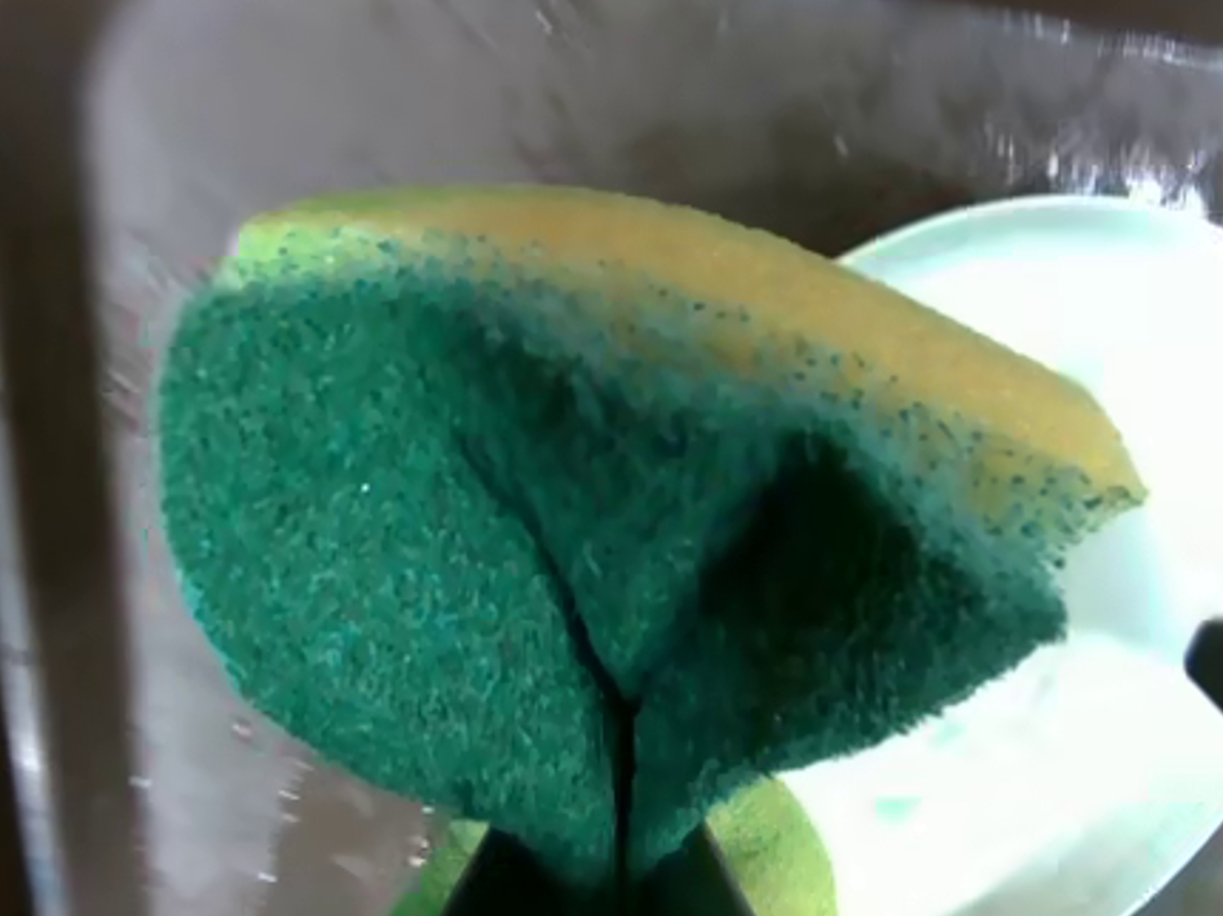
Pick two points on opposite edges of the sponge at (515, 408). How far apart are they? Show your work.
Actual span ~ 6.0 cm
Endpoints: (294, 208), (880, 739)
Span in pixels = sqrt((880 - 294)**2 + (739 - 208)**2) = 791 px
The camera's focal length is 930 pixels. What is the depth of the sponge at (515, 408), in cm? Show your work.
Depth = focal length * actual span / span in pixels = 930 * 6.0 / 791 = 7.1 cm
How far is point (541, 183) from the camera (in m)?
0.144
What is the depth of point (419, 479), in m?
0.070
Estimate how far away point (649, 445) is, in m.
0.067
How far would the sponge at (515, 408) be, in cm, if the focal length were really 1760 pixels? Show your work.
Depth = focal length * actual span / span in pixels = 1760 * 6.0 / 791 = 13.4 cm
